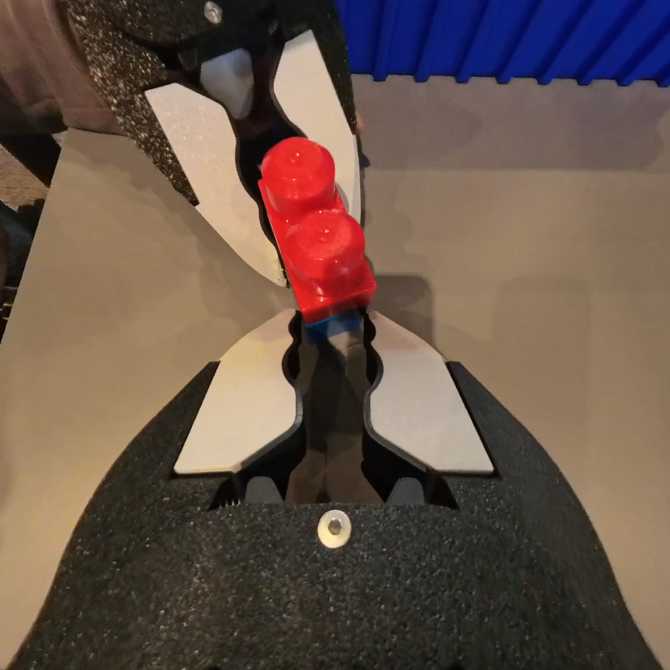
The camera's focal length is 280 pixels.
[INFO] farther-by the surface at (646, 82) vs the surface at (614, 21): 0.04 m
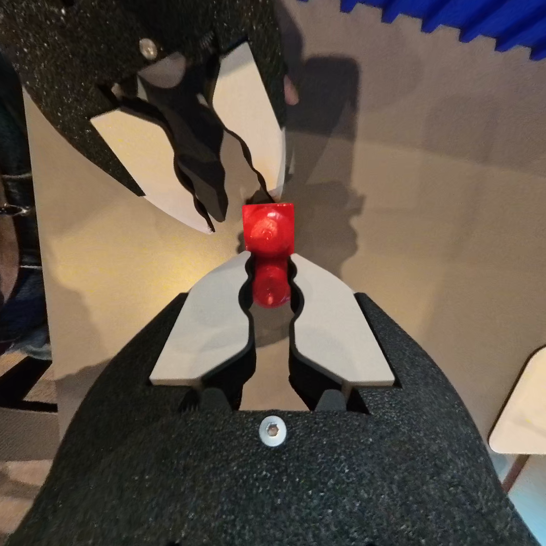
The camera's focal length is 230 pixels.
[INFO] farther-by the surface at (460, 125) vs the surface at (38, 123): 0.03 m
